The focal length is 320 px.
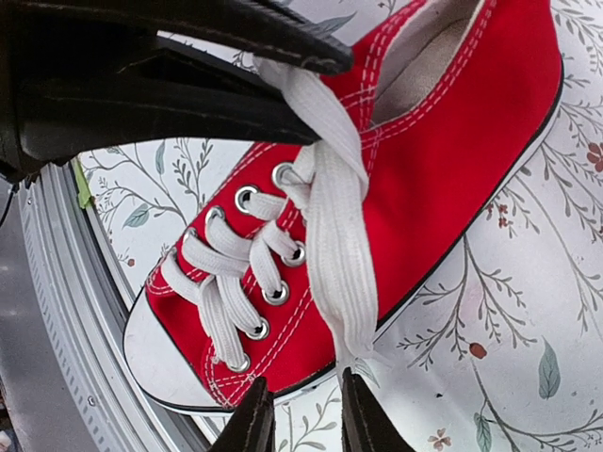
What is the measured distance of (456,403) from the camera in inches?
4.36

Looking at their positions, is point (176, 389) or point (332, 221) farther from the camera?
point (176, 389)

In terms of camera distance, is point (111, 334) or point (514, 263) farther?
point (111, 334)

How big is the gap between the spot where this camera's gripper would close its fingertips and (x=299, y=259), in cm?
4.4

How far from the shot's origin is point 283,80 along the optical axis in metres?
0.067

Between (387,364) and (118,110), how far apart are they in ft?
0.436

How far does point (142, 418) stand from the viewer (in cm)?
18.7

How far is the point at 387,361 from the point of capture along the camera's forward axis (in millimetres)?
126

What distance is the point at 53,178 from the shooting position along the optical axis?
29.6 centimetres

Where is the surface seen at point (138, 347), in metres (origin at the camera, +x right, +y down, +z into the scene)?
(-0.077, 0.057, 0.128)

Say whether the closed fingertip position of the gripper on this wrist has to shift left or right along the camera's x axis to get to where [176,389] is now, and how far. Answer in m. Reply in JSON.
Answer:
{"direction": "left", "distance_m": 0.057}

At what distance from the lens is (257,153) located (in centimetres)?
10.1

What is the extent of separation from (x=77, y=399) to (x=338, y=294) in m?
0.315

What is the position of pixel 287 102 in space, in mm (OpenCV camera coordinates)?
(-4, -28, 70)

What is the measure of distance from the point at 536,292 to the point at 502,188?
0.045 m

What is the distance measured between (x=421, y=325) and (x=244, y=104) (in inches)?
4.24

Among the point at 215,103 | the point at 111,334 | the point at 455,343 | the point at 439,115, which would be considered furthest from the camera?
the point at 111,334

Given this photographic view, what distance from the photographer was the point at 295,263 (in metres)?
0.112

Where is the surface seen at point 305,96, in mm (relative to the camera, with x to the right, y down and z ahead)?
(1, -28, 68)

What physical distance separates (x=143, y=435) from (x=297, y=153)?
0.234m

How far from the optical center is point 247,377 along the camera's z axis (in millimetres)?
116

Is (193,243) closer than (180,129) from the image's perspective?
No

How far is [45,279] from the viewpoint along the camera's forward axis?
0.273 m

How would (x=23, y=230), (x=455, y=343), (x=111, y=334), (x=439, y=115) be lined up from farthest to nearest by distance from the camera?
(x=23, y=230) > (x=111, y=334) > (x=455, y=343) > (x=439, y=115)

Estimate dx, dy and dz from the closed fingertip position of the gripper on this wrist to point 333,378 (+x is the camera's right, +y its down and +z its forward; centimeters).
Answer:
(1.2, 1.7, 4.0)

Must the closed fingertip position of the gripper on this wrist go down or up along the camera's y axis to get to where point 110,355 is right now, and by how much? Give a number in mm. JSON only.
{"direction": "down", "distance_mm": 52}

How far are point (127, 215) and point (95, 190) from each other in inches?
2.44
